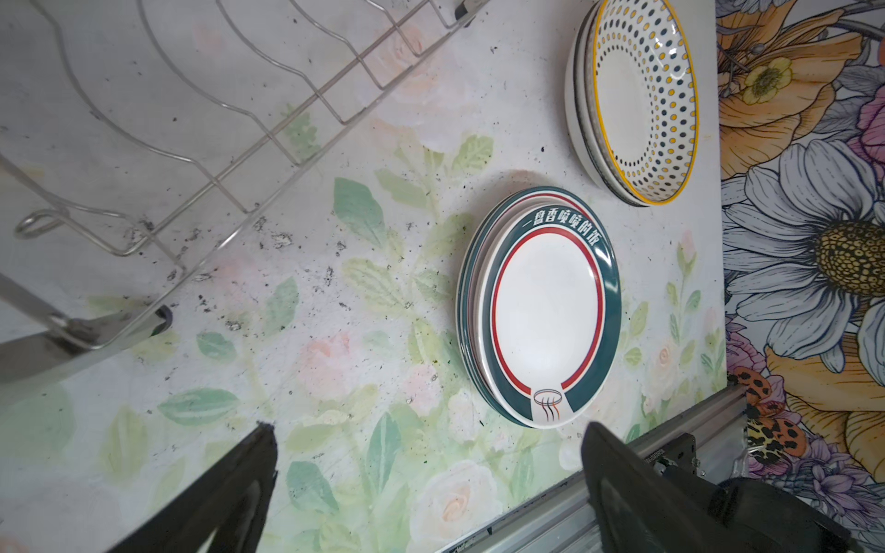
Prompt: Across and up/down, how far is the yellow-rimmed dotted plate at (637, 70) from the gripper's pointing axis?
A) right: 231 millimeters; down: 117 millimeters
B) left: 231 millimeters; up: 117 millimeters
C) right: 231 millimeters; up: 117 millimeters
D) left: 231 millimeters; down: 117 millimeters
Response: C

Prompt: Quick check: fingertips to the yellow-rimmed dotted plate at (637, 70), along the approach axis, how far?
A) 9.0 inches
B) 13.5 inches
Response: B

